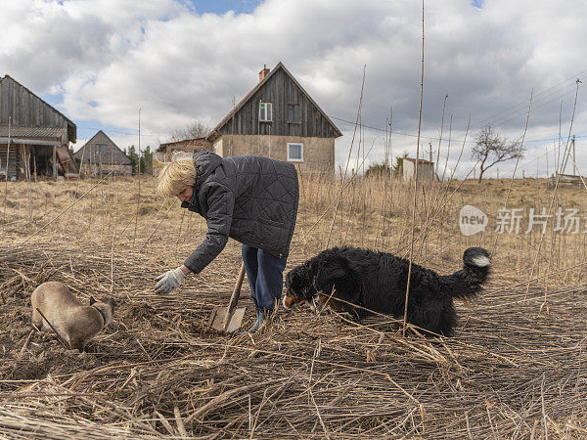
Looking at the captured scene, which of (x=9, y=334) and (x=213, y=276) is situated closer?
(x=9, y=334)

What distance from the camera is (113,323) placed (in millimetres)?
2776

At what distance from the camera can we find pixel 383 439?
1.48 metres

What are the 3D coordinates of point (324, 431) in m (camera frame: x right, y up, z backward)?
(0.11, -0.79, -1.51)

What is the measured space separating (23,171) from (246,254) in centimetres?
2016

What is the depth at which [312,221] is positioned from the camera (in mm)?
8542

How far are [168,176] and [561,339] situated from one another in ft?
9.49

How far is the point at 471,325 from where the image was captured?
3.10 metres

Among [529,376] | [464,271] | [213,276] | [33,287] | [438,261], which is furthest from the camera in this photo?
[438,261]

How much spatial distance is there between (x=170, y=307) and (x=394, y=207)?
649cm

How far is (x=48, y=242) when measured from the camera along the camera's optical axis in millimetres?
4517

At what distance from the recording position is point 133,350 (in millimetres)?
2310

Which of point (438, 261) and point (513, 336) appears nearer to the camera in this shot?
point (513, 336)

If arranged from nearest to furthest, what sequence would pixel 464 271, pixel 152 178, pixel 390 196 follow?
1. pixel 464 271
2. pixel 390 196
3. pixel 152 178

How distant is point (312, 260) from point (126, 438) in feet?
5.54

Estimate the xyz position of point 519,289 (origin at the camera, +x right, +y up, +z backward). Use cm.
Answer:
(243, -75, -441)

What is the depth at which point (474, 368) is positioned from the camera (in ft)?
7.37

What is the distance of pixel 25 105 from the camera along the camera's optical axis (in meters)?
22.0

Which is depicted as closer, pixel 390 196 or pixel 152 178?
pixel 390 196

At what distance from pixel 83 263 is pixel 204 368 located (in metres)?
2.62

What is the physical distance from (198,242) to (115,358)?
3.47 m

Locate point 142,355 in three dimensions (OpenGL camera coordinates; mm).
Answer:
(-843, -755, -2236)

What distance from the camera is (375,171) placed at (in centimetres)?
1121
